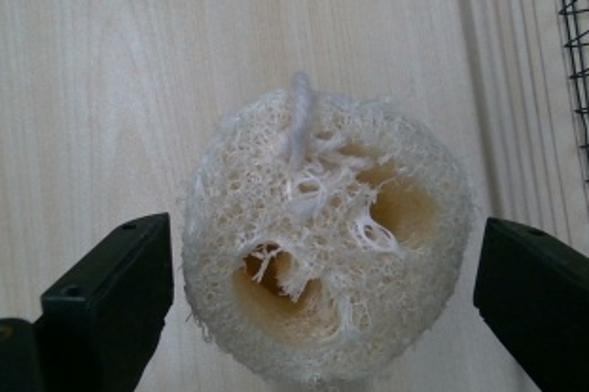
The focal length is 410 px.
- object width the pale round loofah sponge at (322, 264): 58 millimetres
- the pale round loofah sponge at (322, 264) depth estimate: 83 millimetres
